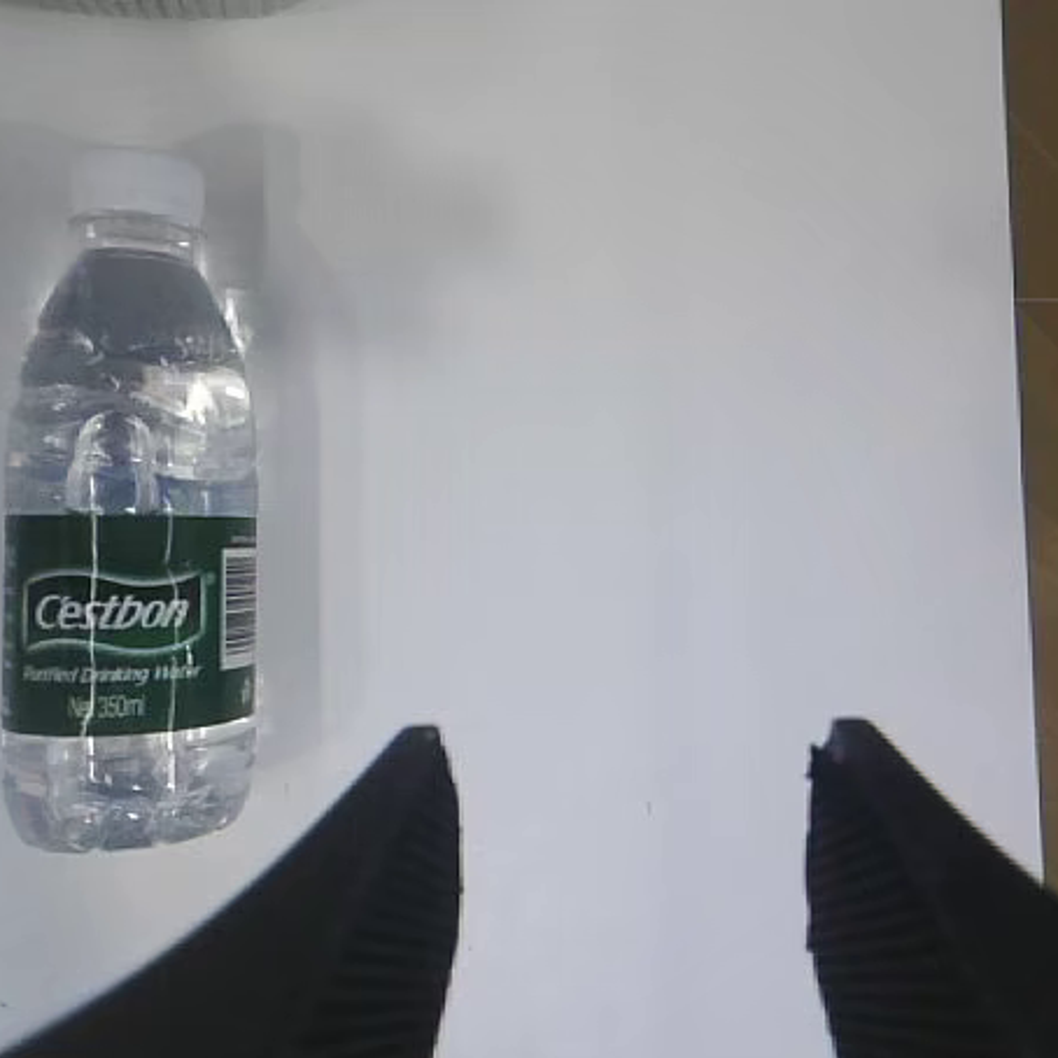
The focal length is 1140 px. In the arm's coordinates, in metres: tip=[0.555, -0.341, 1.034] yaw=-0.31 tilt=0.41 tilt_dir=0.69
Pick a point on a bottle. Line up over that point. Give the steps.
Bottle: pixel (131, 471)
Where the gripper would land: (438, 533)
Offset right in the picture ≈ -0.078 m
Offset up in the picture ≈ 0.022 m
Picture right, in the arm's axes = (cos(yaw), sin(yaw)) = (cos(-0.31), sin(-0.31)) = (0.952, -0.305)
Picture up, in the arm's axes = (-sin(yaw), cos(yaw)) = (0.305, 0.952)
Move = offset right · picture right + offset up · picture up = -0.078 · (0.952, -0.305) + 0.022 · (0.305, 0.952) = (-0.068, 0.045) m
New position = tip + move = (0.555, -0.341) + (-0.068, 0.045) = (0.487, -0.296) m
Distance to move = √((-0.068)² + 0.045²) = 0.082 m
Lined up before the move (within 0.02 m)? 0.082 ≥ 0.02, so no
